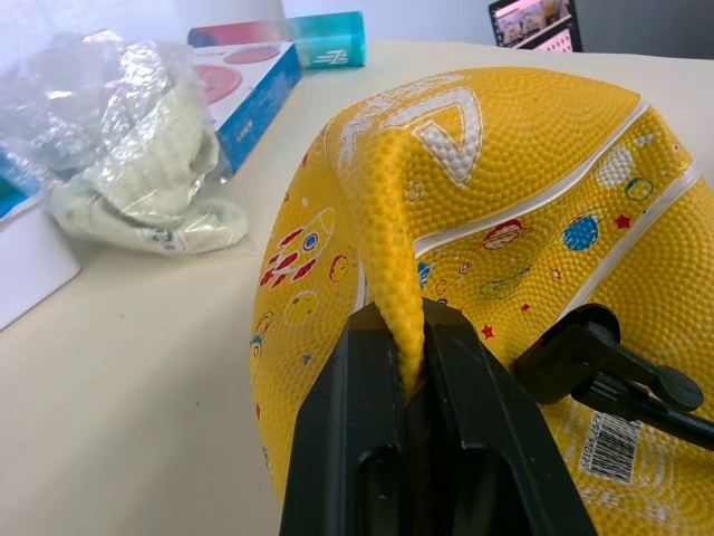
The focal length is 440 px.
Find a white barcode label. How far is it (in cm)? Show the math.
Position in the image: (610, 443)
Edge pixels: (586, 441), (635, 453)
Span in pixels = √((635 - 586)² + (453 - 441)²) = 50 px
Real span ≈ 1.4 cm
Depth = focal length · real span / span in pixels = 440 · 1.4 / 50 = 12.3 cm
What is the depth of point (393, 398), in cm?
6.0
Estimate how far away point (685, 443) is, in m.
0.132
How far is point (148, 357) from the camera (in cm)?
25.3
